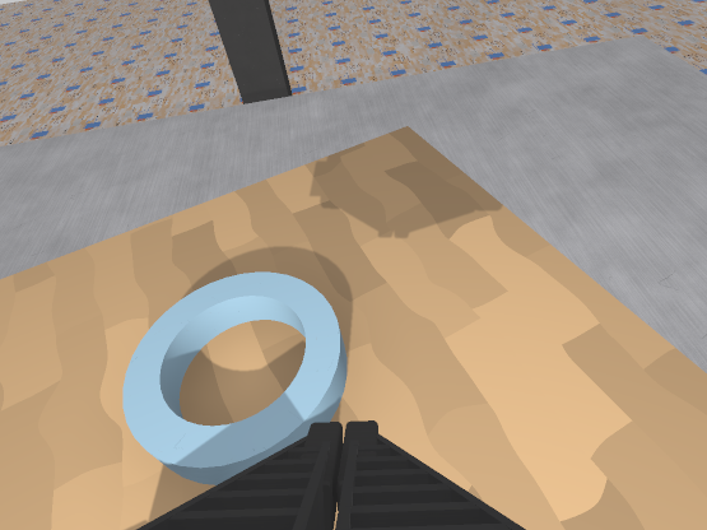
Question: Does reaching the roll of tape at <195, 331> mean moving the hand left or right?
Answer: left

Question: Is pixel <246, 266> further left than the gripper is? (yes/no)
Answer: Yes

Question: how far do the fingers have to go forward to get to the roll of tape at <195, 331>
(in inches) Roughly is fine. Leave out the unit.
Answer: 5

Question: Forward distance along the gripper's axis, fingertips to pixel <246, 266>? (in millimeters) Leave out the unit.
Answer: 192

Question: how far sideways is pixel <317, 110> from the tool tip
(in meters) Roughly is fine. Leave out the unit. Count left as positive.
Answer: 0.05

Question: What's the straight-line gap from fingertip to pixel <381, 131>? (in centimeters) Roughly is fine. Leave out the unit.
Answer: 34

